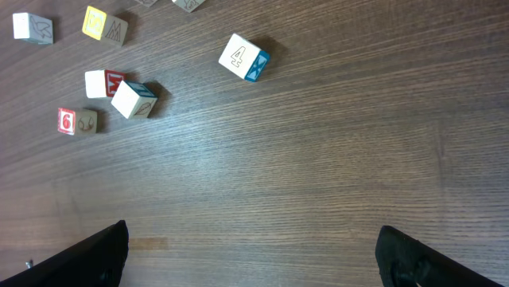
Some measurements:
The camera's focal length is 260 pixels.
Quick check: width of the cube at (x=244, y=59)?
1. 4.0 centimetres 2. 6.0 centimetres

1

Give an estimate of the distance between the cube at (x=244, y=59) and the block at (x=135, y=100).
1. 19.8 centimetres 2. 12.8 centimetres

2

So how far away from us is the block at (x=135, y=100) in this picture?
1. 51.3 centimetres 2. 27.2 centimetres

2

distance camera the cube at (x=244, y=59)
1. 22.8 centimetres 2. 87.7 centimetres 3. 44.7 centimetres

1

